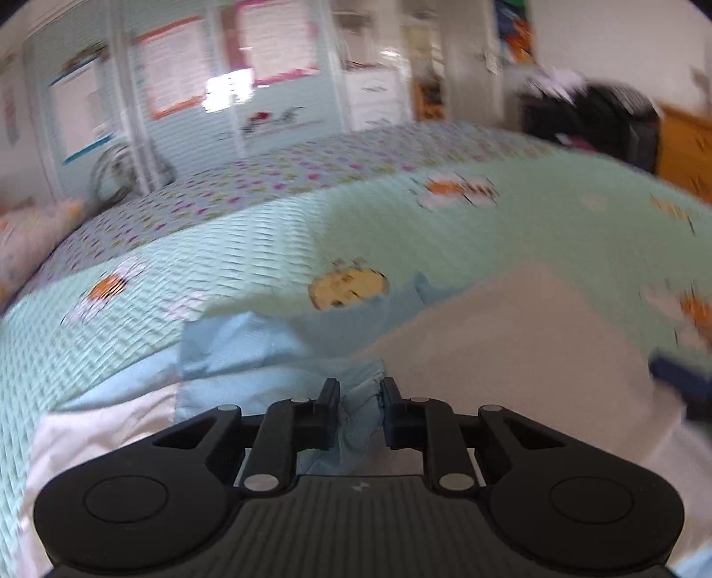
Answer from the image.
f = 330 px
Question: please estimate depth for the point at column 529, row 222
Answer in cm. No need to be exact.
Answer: 36 cm

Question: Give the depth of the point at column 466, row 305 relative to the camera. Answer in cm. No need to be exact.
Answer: 24 cm

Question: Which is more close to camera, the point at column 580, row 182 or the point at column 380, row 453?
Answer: the point at column 380, row 453

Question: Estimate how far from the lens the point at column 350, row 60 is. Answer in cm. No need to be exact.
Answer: 179 cm

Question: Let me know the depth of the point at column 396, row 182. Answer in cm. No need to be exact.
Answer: 53 cm

